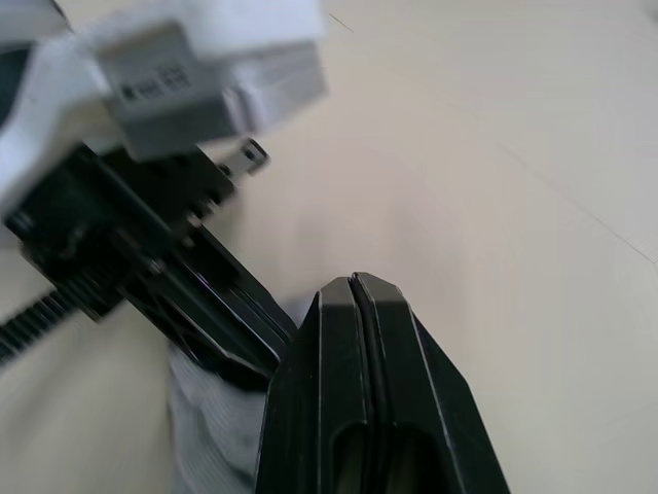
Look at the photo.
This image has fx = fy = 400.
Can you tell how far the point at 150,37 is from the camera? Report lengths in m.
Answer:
Estimated at 0.069m.
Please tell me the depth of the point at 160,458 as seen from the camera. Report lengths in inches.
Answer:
Around 4.6in.
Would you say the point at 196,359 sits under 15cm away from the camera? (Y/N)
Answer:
Y
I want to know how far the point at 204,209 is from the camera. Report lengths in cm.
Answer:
Roughly 11.9cm from the viewpoint.
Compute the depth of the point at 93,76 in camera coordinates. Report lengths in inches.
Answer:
Looks like 3.0in.
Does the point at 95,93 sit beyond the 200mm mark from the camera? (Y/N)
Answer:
N
